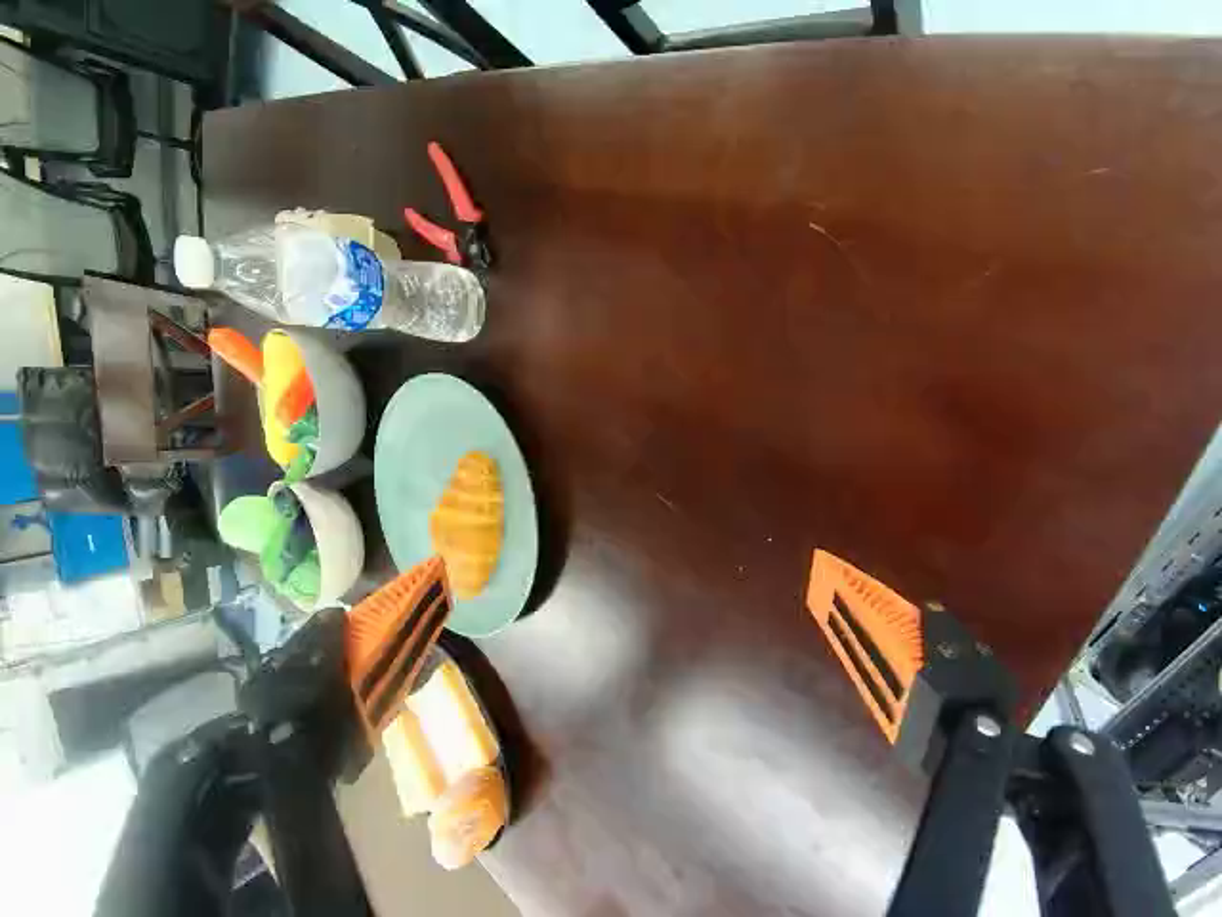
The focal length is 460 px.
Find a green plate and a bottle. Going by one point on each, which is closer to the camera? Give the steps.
Green plate: at (434, 421), depth ≈ 43.3 cm
Bottle: at (302, 276), depth ≈ 27.7 cm
Compare the depths: 27.7 < 43.3
Closer: bottle
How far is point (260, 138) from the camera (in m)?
0.59
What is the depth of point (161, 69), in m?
1.85
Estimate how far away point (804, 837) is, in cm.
29.0
